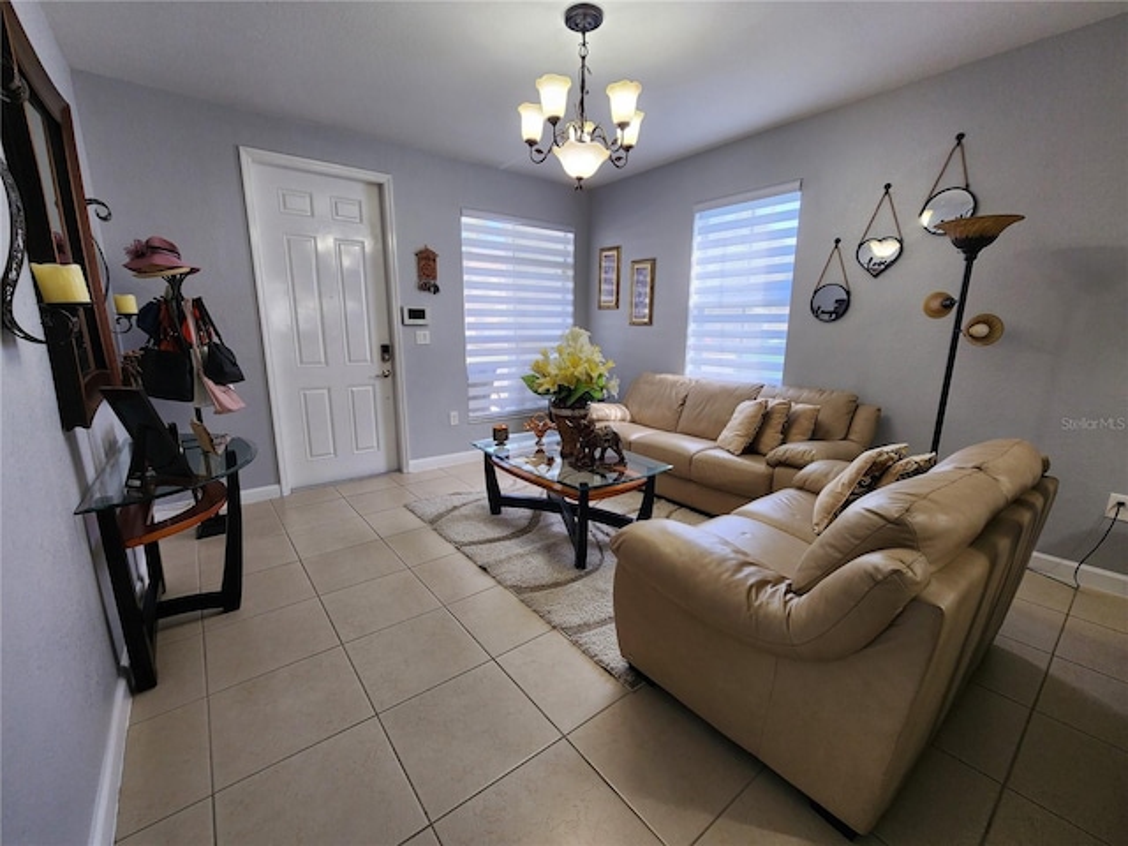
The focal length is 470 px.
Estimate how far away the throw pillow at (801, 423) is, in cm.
298.2
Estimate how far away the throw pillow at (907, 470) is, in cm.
167.2
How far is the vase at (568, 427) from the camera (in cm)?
259.8
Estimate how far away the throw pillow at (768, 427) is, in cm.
302.7
